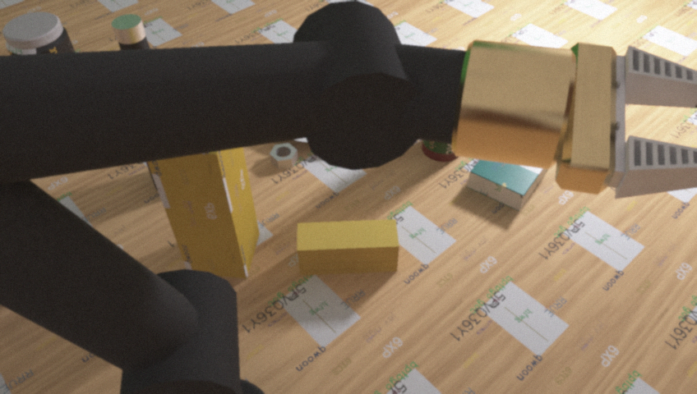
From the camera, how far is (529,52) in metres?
0.339

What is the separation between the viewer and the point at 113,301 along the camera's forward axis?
0.323 meters

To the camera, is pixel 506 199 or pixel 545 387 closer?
pixel 545 387

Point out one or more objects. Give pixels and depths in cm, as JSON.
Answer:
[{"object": "nut", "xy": [281, 160], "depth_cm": 76.9}, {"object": "box", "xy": [505, 181], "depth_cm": 72.0}, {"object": "block", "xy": [348, 247], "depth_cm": 63.2}]

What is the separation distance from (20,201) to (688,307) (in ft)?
2.098

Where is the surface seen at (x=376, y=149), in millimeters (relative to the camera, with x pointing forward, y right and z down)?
(376, 18, -30)

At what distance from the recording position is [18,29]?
774mm

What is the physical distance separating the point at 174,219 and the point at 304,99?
314 millimetres

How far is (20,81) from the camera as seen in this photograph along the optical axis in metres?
0.256

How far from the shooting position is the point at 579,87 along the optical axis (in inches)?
13.77

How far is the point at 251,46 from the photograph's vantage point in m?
0.330

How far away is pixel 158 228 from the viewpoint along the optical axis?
71.4 cm

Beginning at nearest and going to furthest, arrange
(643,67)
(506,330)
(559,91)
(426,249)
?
(559,91), (643,67), (506,330), (426,249)

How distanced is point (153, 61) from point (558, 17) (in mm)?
916

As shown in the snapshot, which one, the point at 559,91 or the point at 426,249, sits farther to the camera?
the point at 426,249

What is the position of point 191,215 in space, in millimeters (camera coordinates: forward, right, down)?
(589, -159, 19)

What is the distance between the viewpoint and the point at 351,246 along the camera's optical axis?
0.632 meters

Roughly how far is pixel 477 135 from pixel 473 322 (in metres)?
0.329
